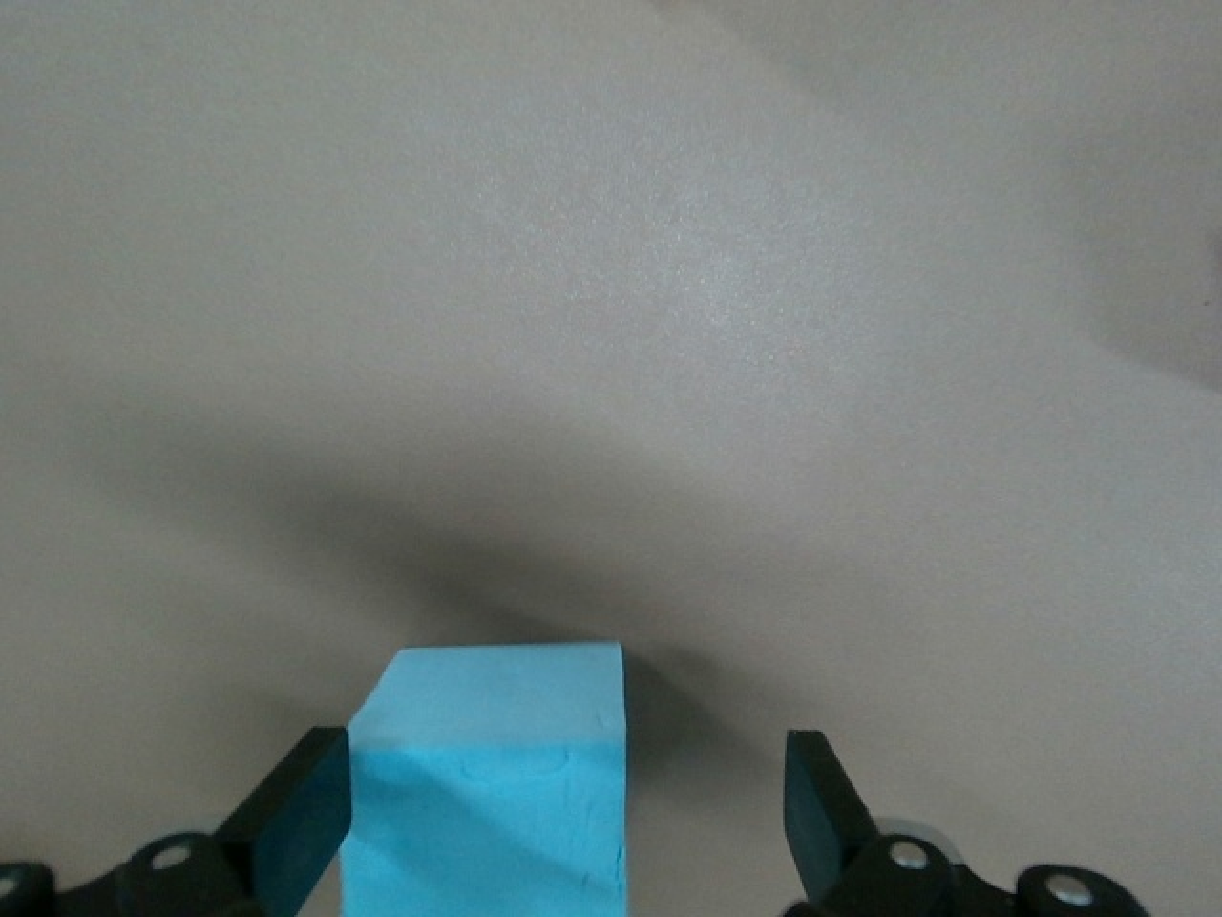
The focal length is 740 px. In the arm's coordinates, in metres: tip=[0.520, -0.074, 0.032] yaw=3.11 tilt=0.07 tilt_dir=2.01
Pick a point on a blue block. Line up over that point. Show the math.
Blue block: at (489, 768)
Spot straight below the gripper: (570, 746)
Error right in the image ≈ -0.015 m
Error up in the image ≈ 0.008 m, ignoring height (the point only appears below the landing spot because of the viewpoint)
Image right, in the arm's axes = (cos(yaw), sin(yaw)) = (cos(3.11), sin(3.11)) = (-1.000, 0.032)
Image up, in the arm's axes = (-sin(yaw), cos(yaw)) = (-0.032, -1.000)
Move = error right × image right + error up × image up = -0.015 × (-1.000, 0.032) + 0.008 × (-0.032, -1.000) = (0.015, -0.008) m
Target = tip + move = (0.520, -0.074) + (0.015, -0.008) = (0.535, -0.082) m
Distance to move = √(0.015² + (-0.008)²) = 0.017 m
Lined up already (within 0.02 m)? 0.017 < 0.02, so yes
